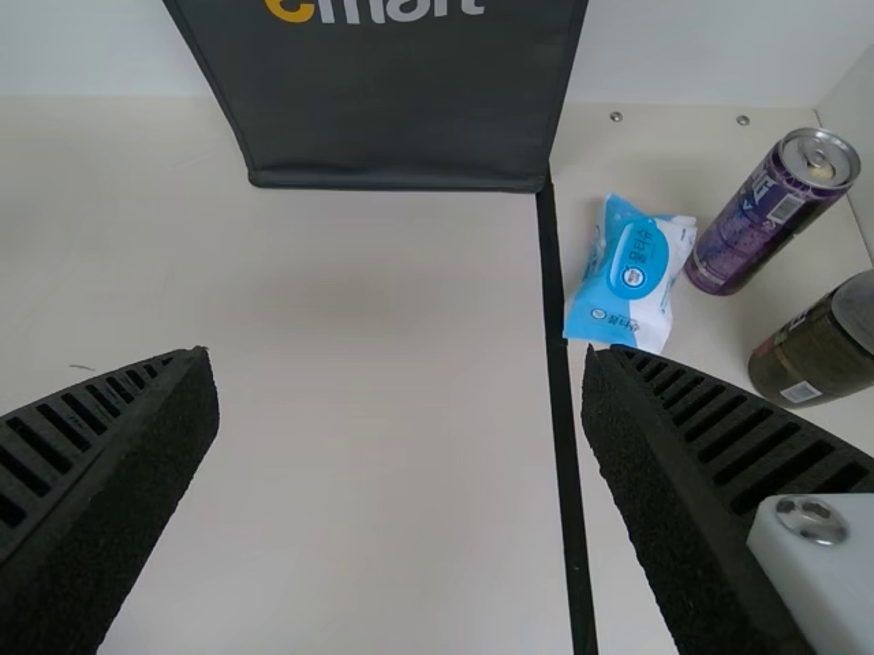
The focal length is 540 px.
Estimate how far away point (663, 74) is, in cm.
57.5
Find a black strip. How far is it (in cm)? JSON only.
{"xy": [553, 358], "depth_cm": 47.1}
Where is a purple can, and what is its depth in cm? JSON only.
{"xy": [809, 171], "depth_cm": 37.4}
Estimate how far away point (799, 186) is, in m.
0.373
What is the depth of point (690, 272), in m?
0.502
